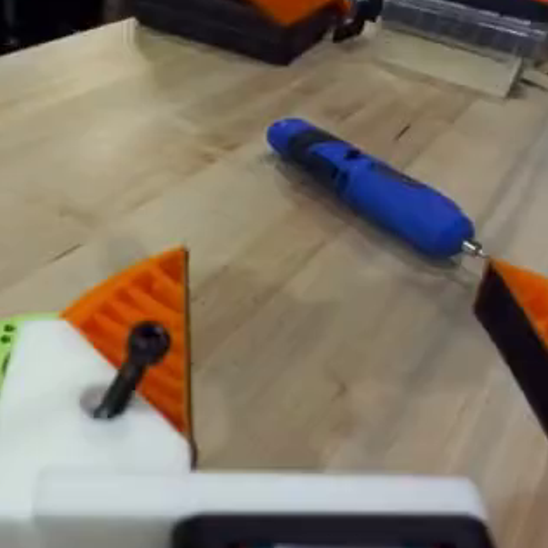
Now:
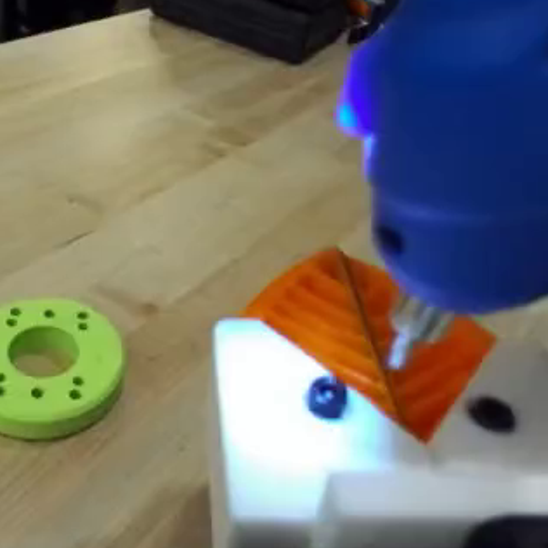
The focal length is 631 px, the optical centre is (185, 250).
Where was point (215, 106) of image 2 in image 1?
[204, 111]
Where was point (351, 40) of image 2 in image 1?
[336, 38]
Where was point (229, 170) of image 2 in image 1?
[220, 175]
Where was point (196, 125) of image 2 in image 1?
[185, 132]
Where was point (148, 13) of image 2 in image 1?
[133, 21]
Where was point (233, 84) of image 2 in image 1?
[220, 88]
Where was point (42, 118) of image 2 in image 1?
[31, 132]
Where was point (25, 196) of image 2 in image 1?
[16, 211]
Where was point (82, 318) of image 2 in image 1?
hidden
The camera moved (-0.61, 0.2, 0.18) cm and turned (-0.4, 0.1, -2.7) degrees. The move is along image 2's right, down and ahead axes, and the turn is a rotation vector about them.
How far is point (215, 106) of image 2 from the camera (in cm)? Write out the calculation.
Same point in image 1: (204, 111)
Lens distortion: small
With the camera's turn undone = (204, 111) rotated by (0.4, -0.1, 2.7) degrees = (210, 107)
Shift in x = 210 - 215 = -5 px, too small to triangulate
Depth ≈ 66.7 cm
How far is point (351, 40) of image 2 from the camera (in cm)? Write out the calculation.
Same point in image 1: (336, 38)
Lens distortion: small
With the camera's turn undone = (336, 38) rotated by (0.4, -0.1, 2.7) degrees = (345, 41)
Shift in x = 345 - 351 = -6 px, too small to triangulate
Depth ≈ 89.0 cm
